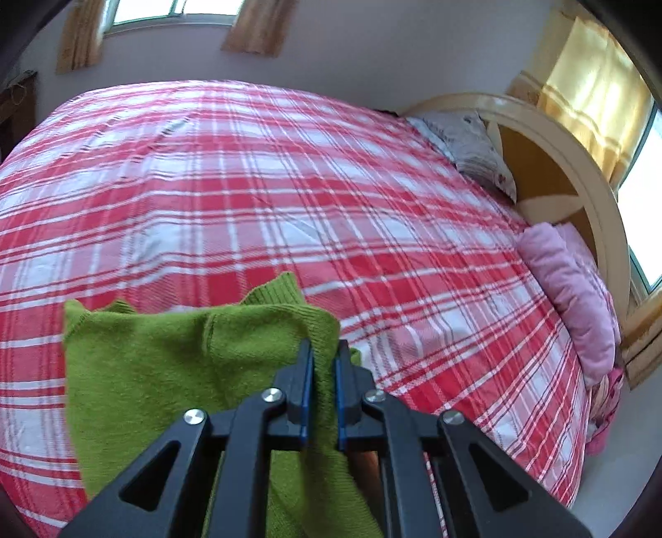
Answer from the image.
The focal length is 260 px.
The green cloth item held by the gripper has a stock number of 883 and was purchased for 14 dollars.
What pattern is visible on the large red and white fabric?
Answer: The fabric has a plaid pattern of crossing red and white stripes.
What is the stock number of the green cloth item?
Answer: Stock number 883
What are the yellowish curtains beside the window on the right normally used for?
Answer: Blocking light and providing privacy
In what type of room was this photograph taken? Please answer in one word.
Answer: Bedroom
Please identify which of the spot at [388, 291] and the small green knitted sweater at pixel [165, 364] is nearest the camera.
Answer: The small green knitted sweater at pixel [165, 364].
